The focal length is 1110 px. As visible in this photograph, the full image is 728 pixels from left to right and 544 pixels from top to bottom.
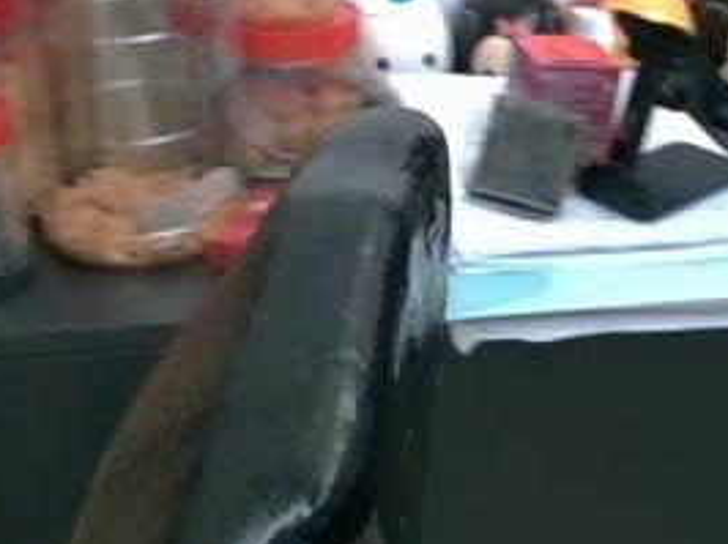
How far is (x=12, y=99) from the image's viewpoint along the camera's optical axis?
0.70 metres

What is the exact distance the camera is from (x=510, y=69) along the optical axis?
0.72 m

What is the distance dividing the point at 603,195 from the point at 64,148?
1.134ft

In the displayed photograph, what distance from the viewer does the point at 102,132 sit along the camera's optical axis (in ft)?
2.38

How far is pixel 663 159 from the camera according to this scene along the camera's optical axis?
69.0 centimetres

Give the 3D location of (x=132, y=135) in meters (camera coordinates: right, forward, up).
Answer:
(-0.148, 0.729, 0.090)

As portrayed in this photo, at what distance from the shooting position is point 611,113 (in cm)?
68.3

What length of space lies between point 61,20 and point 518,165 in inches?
11.60

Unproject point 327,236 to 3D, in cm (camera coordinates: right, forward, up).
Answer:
(-0.2, 7.1, 0.2)

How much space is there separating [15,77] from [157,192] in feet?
0.37

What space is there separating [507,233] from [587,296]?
0.191ft

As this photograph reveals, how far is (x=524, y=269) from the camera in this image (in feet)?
2.05

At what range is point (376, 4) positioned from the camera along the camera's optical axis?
87.6cm

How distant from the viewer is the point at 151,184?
0.74 meters

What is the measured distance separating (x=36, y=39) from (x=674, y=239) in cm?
41.3

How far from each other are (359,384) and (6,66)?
69.6cm

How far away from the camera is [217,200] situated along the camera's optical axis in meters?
0.74

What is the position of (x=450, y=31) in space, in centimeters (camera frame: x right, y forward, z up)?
(7.4, 93.2, 20.6)
